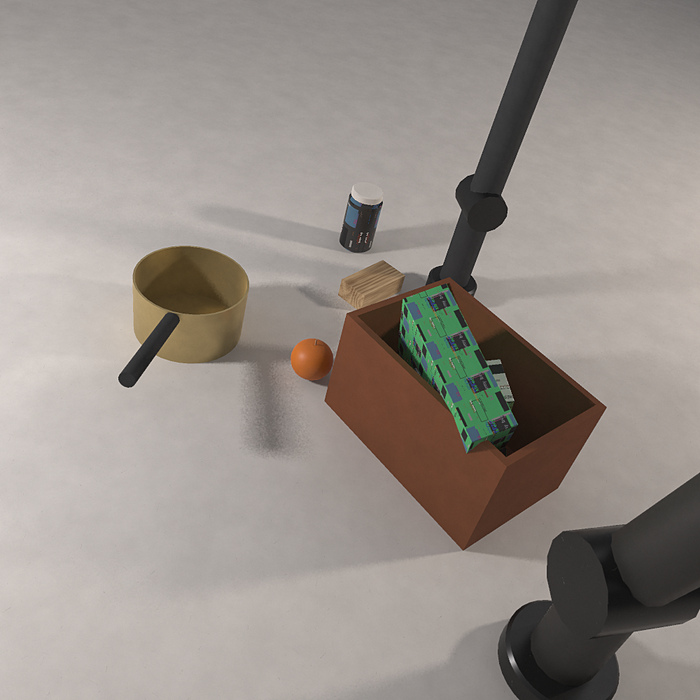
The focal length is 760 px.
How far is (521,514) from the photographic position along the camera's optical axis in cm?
104.7

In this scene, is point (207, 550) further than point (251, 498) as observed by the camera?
No

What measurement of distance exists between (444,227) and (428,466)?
72.2 centimetres

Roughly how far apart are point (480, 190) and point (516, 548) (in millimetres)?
570

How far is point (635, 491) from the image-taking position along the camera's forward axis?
1.12 m

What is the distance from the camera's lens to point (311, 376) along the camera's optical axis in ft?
3.72

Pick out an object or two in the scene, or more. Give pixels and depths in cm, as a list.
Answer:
- box [454, 367]: 91.7 cm
- jar [361, 217]: 138.4 cm

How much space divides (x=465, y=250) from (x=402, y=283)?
0.13 meters

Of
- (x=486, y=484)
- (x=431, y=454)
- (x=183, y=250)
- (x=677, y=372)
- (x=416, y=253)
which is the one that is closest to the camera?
(x=486, y=484)

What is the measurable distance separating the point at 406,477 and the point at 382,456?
49 mm

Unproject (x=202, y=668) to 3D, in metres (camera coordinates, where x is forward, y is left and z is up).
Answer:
(0.803, 0.155, -0.336)

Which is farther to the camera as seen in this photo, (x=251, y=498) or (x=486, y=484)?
(x=251, y=498)

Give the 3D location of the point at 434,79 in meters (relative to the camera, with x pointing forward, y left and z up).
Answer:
(2.182, -0.241, 0.774)

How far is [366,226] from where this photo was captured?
1.40 m

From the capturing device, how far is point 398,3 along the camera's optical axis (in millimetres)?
2642

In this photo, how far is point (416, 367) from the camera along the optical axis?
102.1 centimetres

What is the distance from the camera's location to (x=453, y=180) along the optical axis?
1.74m

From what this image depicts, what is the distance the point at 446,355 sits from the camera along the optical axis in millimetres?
923
